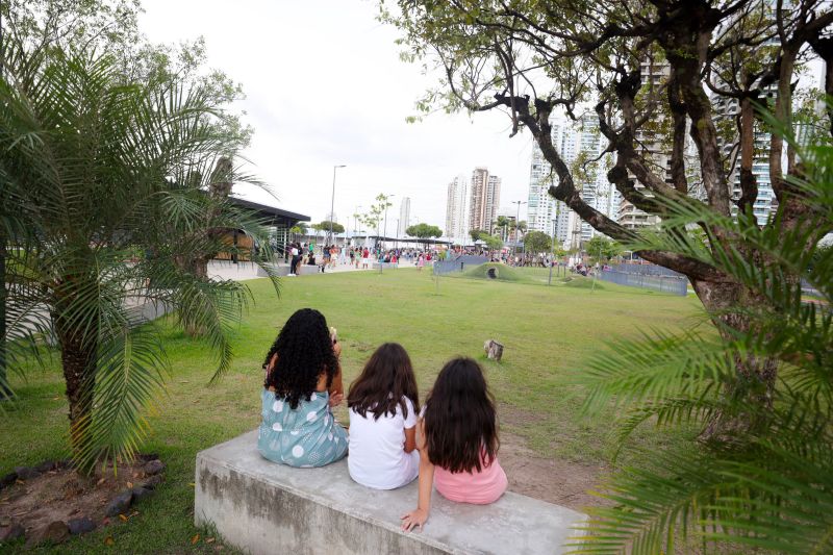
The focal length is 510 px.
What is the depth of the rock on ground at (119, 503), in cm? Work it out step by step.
Endpoints: (105, 514), (133, 494)
Physical size ≈ 23.6 cm
Size in pixels = √((133 − 105)² + (514 − 494)²) = 34 px
Distance from the camera = focal length × physical size ÷ size in pixels = 510 × 23.6 ÷ 34 = 354.0 cm
